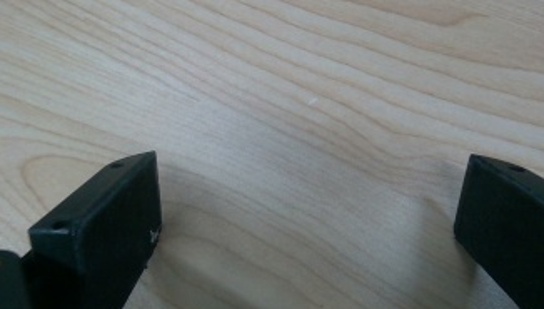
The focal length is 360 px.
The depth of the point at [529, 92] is 13 centimetres.
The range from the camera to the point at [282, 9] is 14 centimetres.
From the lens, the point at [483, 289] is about 10 centimetres away.
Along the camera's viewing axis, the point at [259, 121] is 12 centimetres out.
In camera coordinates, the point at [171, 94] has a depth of 12 centimetres.
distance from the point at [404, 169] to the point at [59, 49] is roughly 13 centimetres
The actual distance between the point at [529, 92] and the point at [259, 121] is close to 9 centimetres.
